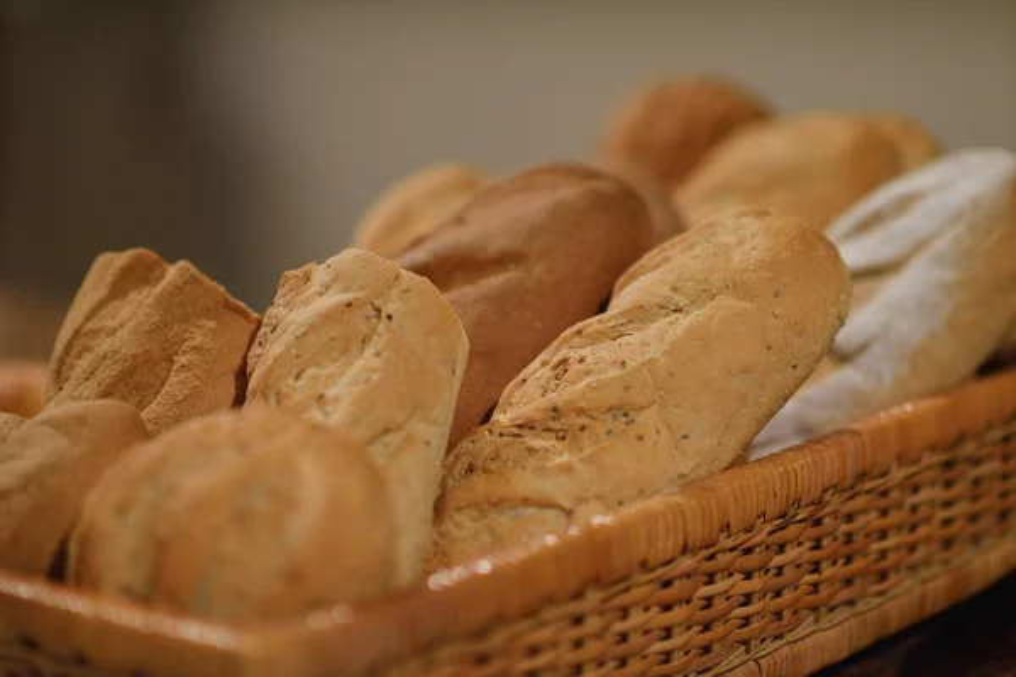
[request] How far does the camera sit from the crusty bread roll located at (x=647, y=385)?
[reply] 0.535 m
